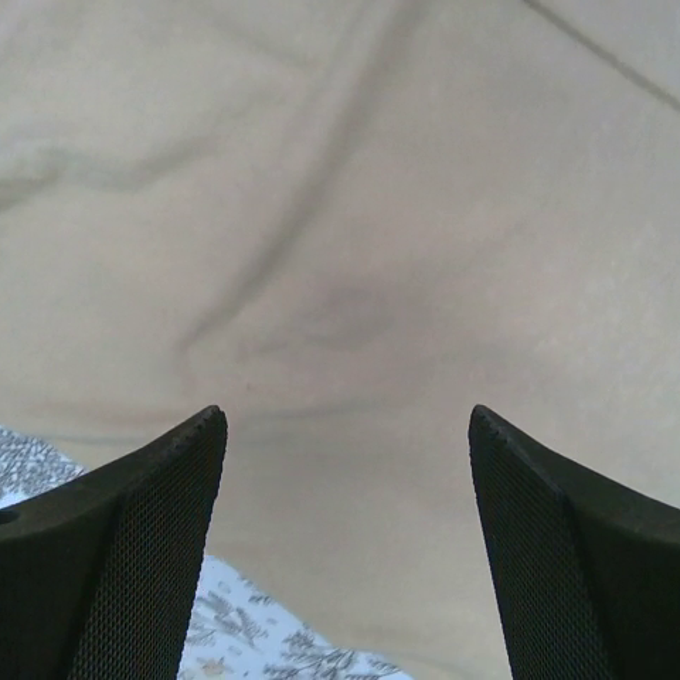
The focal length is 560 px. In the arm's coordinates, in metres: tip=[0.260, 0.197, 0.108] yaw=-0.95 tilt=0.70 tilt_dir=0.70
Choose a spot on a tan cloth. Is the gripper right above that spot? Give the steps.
Tan cloth: pixel (344, 223)
Spot straight below the gripper: (363, 352)
Error right in the image ≈ -0.008 m
Error up in the image ≈ 0.055 m
Image right, in the arm's axes = (cos(yaw), sin(yaw)) = (cos(-0.95), sin(-0.95)) = (0.582, -0.813)
Image up, in the arm's axes = (-sin(yaw), cos(yaw)) = (0.813, 0.582)
Move = error right × image right + error up × image up = -0.008 × (0.582, -0.813) + 0.055 × (0.813, 0.582) = (0.040, 0.039) m
New position = tip + move = (0.260, 0.197) + (0.040, 0.039) = (0.300, 0.236) m
Distance to move = √(0.040² + 0.039²) = 0.056 m
Lined up (within 0.02 m)? 0.056 ≥ 0.02, so no
